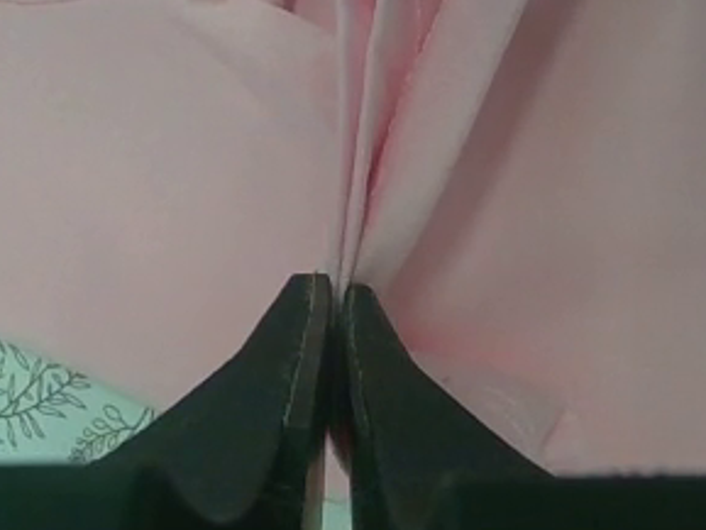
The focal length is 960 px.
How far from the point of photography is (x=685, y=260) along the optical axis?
7.51 inches

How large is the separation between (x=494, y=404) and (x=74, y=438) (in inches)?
4.00

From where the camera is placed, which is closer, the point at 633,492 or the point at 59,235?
the point at 633,492

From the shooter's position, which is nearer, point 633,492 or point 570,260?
point 633,492

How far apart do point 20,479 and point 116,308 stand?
0.194 metres

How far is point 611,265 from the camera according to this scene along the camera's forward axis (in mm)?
193

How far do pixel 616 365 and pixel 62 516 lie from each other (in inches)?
6.82

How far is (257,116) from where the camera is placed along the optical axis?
211mm

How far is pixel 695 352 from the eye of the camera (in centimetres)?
19.0

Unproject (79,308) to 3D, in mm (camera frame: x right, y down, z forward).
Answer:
(-65, 10, 227)

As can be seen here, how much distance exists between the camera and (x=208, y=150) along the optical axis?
216 millimetres

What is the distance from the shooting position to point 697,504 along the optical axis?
0.034 meters

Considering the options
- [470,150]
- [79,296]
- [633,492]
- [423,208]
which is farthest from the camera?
[79,296]

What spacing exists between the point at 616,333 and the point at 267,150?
8.3cm

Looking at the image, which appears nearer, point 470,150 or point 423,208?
point 423,208

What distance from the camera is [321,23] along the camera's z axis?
0.212m

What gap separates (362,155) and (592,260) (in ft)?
0.208

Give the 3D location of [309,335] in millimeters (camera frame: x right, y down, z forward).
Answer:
(-5, 8, 117)

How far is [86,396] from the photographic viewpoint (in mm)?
229

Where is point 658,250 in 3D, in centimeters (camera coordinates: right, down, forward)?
(6.1, -0.3, 19.2)

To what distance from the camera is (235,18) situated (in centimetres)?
21.2

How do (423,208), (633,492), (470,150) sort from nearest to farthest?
(633,492) < (423,208) < (470,150)
